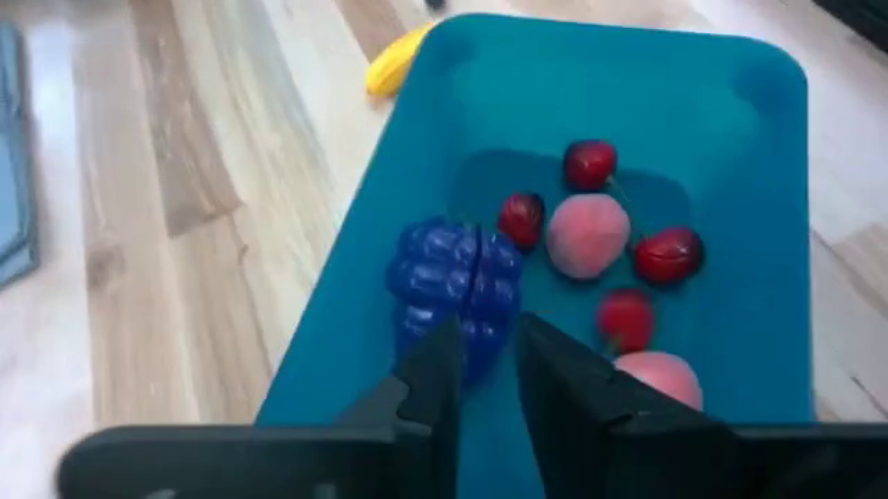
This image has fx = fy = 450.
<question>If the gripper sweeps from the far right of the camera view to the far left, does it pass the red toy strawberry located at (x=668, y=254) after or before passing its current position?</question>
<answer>before</answer>
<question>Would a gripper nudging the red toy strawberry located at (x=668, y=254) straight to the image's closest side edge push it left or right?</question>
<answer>right</answer>
